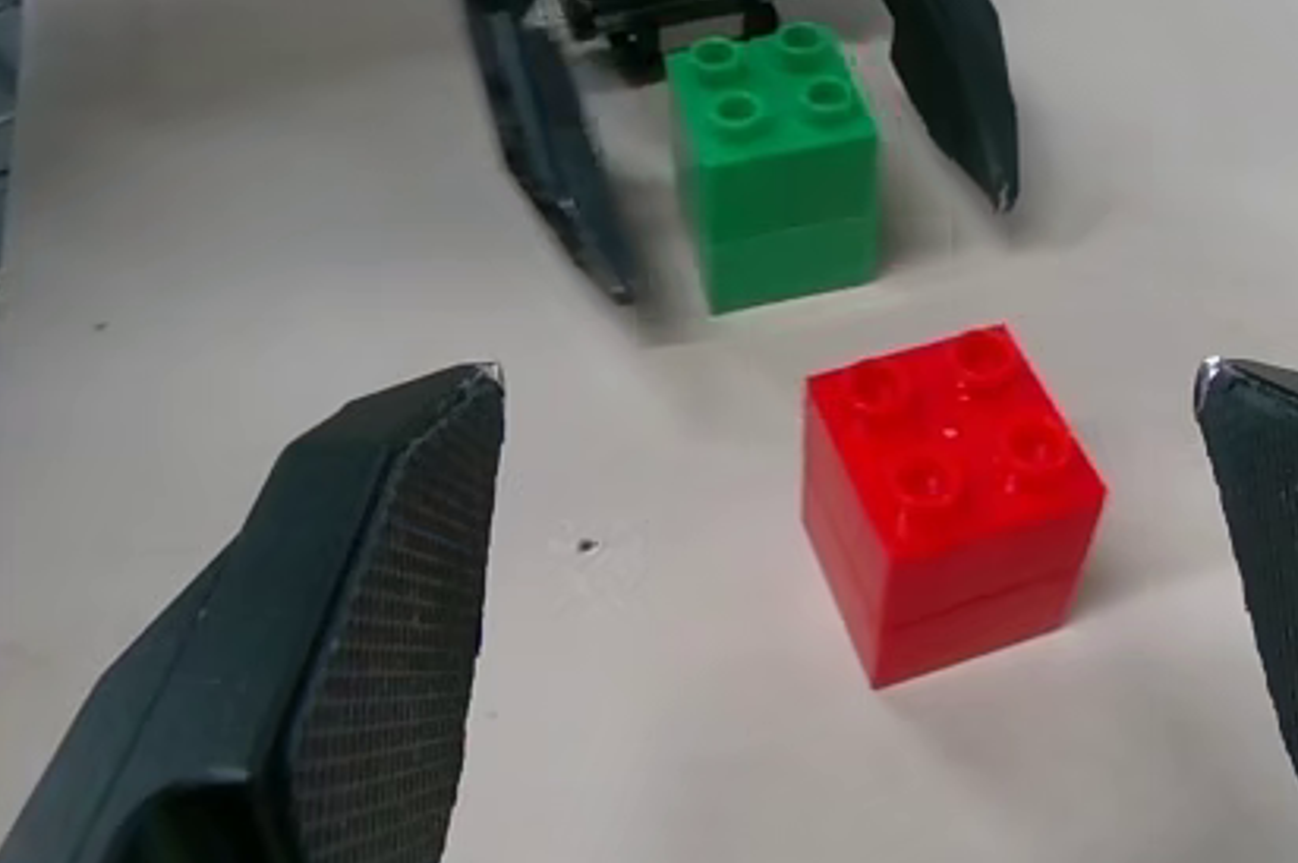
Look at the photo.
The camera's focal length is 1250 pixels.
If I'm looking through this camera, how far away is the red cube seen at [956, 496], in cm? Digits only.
15.2
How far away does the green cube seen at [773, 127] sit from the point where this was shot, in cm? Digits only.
20.5
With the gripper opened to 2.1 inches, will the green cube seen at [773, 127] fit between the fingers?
Yes
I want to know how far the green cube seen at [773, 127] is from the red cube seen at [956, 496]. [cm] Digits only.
7.6
